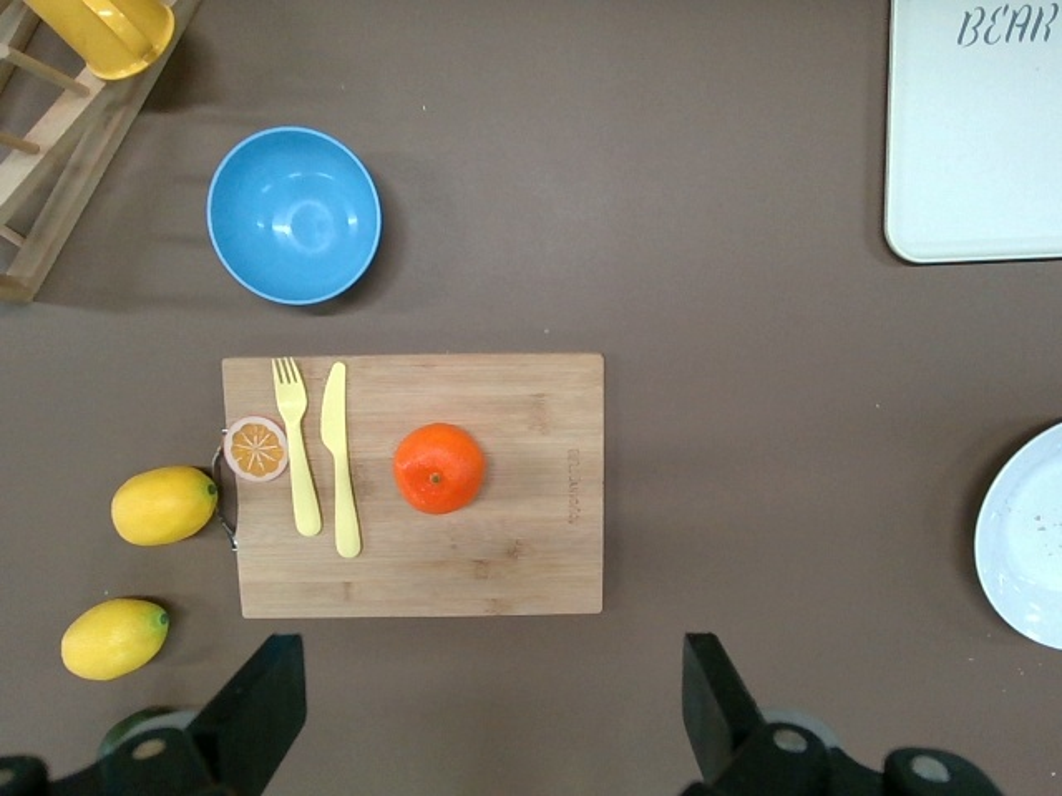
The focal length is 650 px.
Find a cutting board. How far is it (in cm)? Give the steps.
Pixel: (518, 551)
Opposite edges: (238, 487), (603, 483)
Size in pixels = √((603 - 238)² + (487 - 483)²) = 365 px
True size ≈ 32.3 cm
Distance from the camera = focal length × true size / size in pixels = 650 × 32.3 / 365 = 57.5 cm
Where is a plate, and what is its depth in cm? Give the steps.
Pixel: (1019, 521)
Opposite edges: (1018, 450), (1018, 630)
Size in pixels = 630 - 450 = 180 px
True size ≈ 16.6 cm
Distance from the camera = focal length × true size / size in pixels = 650 × 16.6 / 180 = 59.9 cm
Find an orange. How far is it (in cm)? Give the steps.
Pixel: (440, 465)
Opposite edges: (419, 428), (459, 506)
Size in pixels = √((459 - 419)² + (506 - 428)²) = 88 px
True size ≈ 7.2 cm
Distance from the camera = focal length × true size / size in pixels = 650 × 7.2 / 88 = 53.2 cm
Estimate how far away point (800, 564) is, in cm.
59.4
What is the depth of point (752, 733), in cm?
11.1
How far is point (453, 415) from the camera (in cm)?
56.3
